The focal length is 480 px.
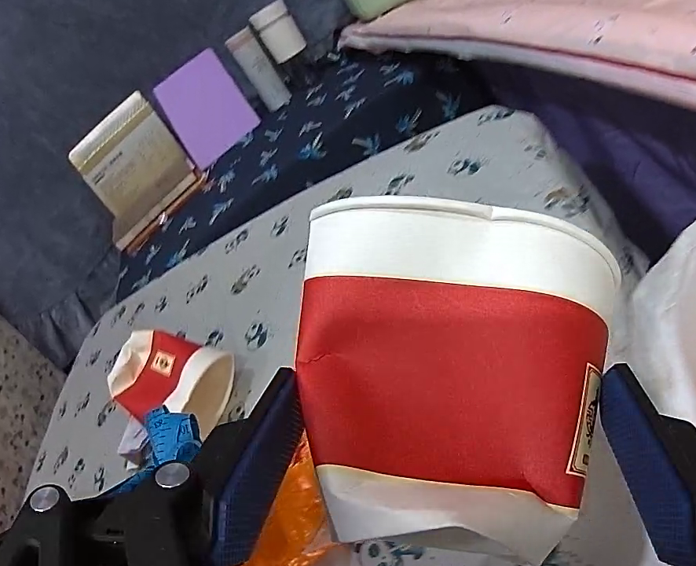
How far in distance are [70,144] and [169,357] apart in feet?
2.624

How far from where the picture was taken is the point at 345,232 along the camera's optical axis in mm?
122

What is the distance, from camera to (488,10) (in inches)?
20.02

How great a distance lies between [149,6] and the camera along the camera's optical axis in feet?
2.722

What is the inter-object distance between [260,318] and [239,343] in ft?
0.090

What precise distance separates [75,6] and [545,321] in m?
1.063

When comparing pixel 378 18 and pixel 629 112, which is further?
pixel 378 18

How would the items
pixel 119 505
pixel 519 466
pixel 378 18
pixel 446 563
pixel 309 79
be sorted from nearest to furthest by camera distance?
pixel 119 505, pixel 519 466, pixel 446 563, pixel 378 18, pixel 309 79

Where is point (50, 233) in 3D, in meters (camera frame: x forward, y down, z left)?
(0.914, -0.093, 0.656)

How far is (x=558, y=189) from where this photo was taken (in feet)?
1.022

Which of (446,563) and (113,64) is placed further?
(113,64)

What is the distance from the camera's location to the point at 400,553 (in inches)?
7.91

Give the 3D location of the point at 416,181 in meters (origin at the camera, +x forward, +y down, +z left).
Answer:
(0.409, -0.086, -0.058)

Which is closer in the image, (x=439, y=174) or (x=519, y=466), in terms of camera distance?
(x=519, y=466)

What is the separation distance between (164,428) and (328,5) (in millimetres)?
990

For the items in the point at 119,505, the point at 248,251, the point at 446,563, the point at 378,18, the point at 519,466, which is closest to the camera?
the point at 119,505

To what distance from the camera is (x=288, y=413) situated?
109 millimetres

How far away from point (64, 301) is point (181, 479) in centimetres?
107.3

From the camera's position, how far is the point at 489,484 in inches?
4.01

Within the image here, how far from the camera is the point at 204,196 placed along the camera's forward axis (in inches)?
32.97

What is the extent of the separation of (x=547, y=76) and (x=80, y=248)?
970mm

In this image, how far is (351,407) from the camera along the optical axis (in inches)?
4.37

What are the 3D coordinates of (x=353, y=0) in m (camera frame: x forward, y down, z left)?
(0.802, -0.521, 0.011)
